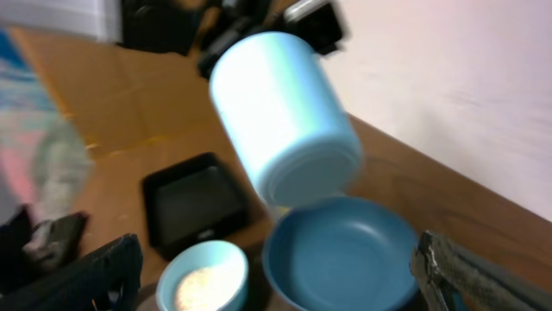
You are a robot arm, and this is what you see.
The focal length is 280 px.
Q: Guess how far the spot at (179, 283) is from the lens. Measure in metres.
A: About 0.407 m.
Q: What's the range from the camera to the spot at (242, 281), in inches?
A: About 14.5 in.
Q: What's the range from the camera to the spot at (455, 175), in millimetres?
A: About 522 mm.
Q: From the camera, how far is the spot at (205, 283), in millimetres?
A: About 404 mm.
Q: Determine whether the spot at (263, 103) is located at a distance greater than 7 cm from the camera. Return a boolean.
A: True
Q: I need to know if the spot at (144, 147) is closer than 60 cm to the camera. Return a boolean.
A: False
